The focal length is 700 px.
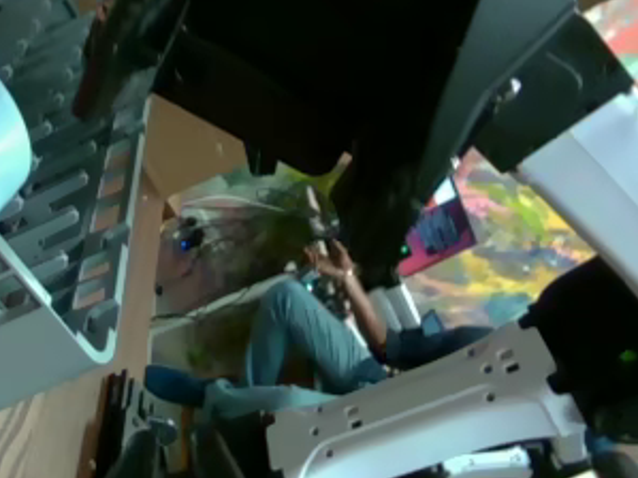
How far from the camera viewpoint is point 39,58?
0.626 m

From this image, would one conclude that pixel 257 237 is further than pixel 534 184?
Yes

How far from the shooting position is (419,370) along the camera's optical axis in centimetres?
48.6

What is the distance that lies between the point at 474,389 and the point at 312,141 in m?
0.311

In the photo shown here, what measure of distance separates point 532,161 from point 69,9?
55.0 cm

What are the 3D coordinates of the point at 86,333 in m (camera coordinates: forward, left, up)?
(0.445, 0.155, -0.064)

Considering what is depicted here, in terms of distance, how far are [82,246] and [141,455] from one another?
1.533ft

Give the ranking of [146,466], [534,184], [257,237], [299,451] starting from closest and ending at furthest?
[146,466]
[534,184]
[299,451]
[257,237]

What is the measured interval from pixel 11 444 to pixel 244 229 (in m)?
2.071

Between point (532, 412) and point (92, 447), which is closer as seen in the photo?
point (532, 412)

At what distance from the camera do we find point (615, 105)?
297 mm

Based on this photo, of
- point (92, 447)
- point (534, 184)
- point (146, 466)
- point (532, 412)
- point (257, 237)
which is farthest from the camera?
point (257, 237)

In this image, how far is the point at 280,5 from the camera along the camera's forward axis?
0.170 m

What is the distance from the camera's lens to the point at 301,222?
2.500 m

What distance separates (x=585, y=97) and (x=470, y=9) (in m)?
0.162

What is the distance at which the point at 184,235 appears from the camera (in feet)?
8.358

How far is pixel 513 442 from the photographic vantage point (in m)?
0.461

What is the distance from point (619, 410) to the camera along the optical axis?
42.1 centimetres

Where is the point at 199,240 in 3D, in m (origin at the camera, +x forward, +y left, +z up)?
(2.543, 0.449, -0.004)

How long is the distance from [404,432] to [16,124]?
306 mm

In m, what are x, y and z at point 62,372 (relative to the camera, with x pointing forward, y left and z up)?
(0.417, 0.161, -0.084)

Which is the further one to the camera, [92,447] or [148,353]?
[148,353]

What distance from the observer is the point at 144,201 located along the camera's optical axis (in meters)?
0.890
